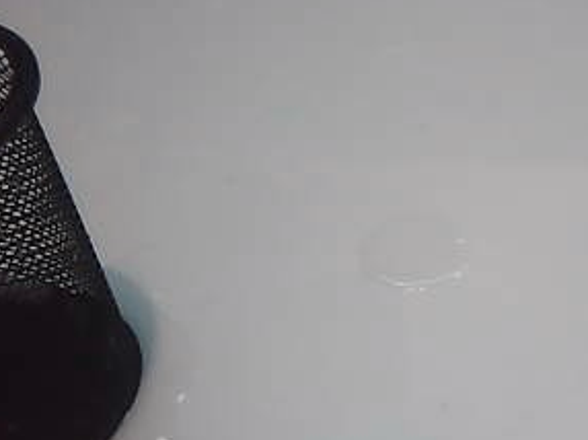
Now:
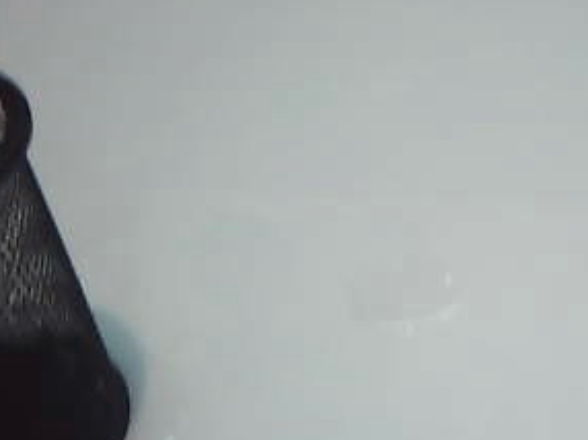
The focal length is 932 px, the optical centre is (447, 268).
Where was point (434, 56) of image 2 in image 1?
[442, 18]
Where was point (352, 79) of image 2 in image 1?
[359, 41]
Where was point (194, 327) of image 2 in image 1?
[203, 288]
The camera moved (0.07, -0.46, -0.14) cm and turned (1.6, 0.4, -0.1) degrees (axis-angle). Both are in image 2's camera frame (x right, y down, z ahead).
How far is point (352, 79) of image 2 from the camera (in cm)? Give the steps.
Match in image 1: (359, 41)
Lens distortion: small
Corrected for the turn = (359, 41) rotated by (-1.6, -0.4, 0.1) degrees = (353, 68)
Shift in y = 68 - 79 = -11 px
Pixels from centre = 68 - 268 = -200 px
Depth = (focal length * move down - pixels from centre * move ahead) / shift = (932 * (-0.46) - (-200) * (-0.14)) / (-11) = (-428.72 - 28) / (-11) = -456.72 / (-11) = 41.5 cm
